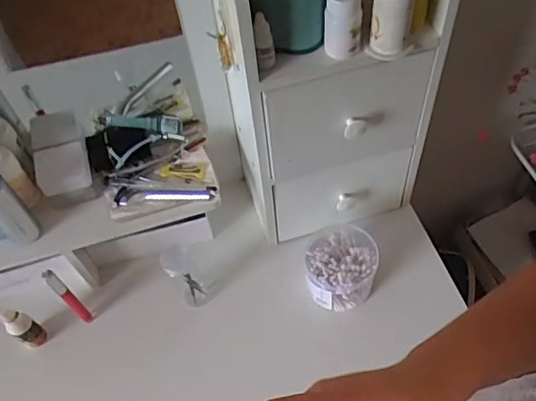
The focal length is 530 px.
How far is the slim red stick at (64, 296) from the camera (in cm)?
67.1
